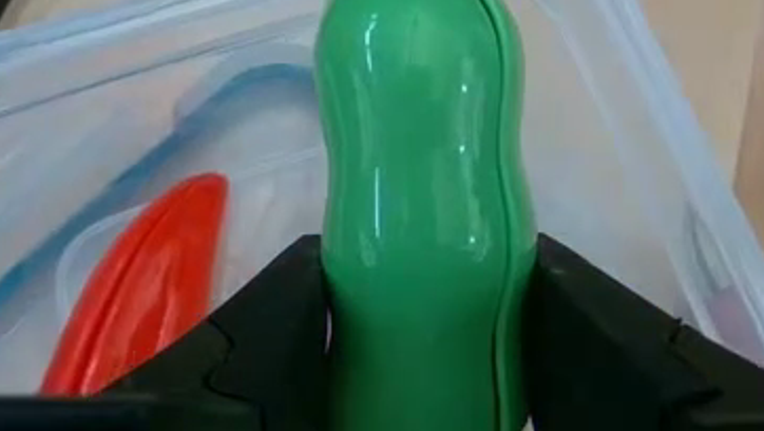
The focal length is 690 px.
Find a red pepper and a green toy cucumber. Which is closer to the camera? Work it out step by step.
Red pepper: at (144, 296), depth: about 15.6 cm
Green toy cucumber: at (429, 222), depth: about 8.2 cm
Comparison: 8.2 < 15.6
Closer to the camera: green toy cucumber
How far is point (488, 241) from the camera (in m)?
0.083
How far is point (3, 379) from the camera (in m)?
0.174
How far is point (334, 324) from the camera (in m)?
0.088
